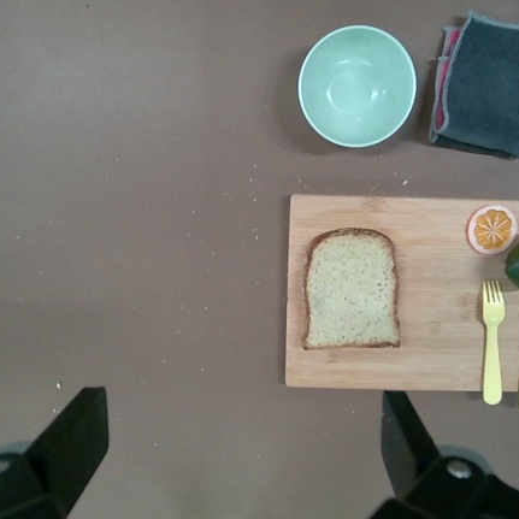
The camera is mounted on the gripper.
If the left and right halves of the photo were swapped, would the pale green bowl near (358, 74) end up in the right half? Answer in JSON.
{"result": "no"}
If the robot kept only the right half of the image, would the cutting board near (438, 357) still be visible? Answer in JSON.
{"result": "yes"}
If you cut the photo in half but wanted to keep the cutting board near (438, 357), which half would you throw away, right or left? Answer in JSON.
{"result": "left"}
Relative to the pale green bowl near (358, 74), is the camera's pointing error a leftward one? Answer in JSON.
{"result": "yes"}
